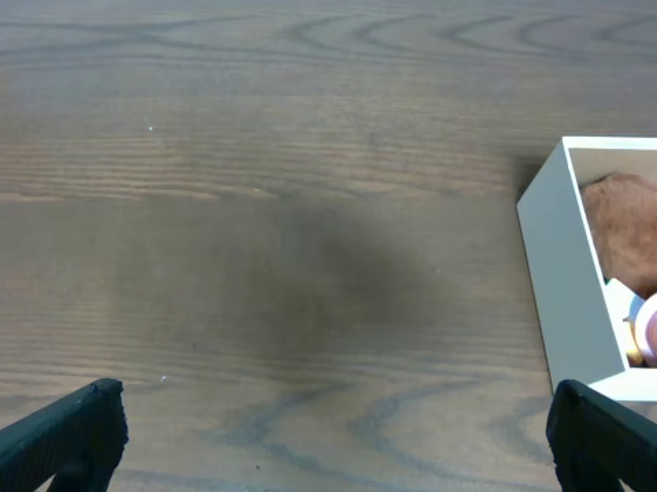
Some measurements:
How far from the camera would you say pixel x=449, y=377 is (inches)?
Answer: 14.3 in.
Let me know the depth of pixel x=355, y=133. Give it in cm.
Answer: Around 48.6 cm.
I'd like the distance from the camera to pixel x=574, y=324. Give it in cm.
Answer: Looks like 32.8 cm.
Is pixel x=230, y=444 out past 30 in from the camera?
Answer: nope
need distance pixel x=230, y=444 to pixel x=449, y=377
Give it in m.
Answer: roughly 0.182 m
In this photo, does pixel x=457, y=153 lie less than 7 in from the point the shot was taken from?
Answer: nope
